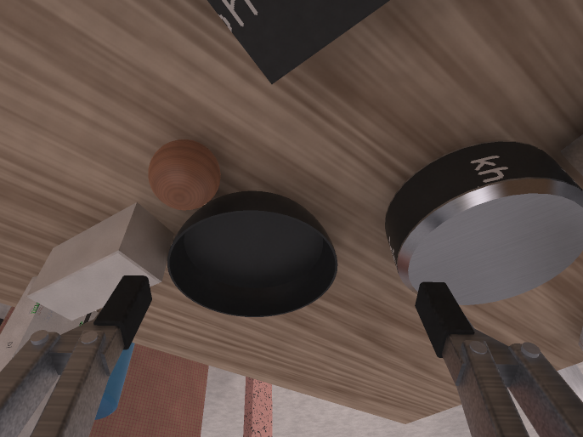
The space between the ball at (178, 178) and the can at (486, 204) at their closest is 85mm.
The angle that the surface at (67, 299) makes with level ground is 0 degrees.
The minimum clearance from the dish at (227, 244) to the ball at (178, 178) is 6mm.
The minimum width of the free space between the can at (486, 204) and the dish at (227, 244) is 28mm.
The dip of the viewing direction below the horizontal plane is 46 degrees.
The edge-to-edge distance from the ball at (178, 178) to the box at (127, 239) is 27mm.
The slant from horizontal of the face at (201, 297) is 82 degrees.
